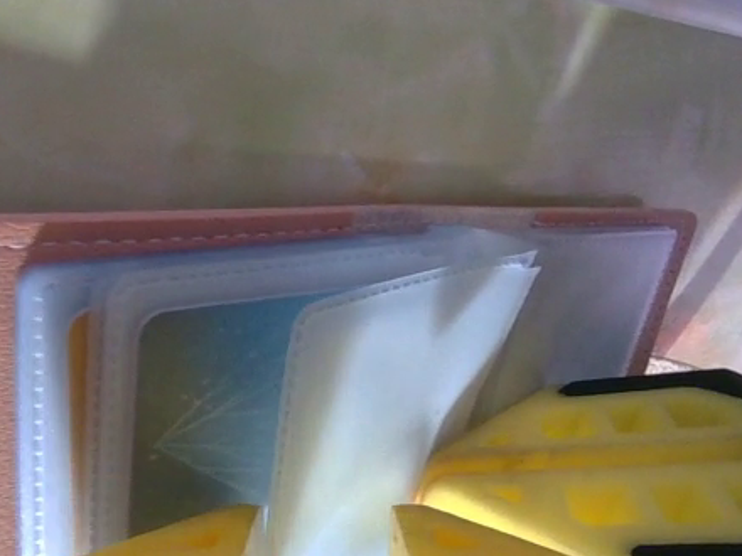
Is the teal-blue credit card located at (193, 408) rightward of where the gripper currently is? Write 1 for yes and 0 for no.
0
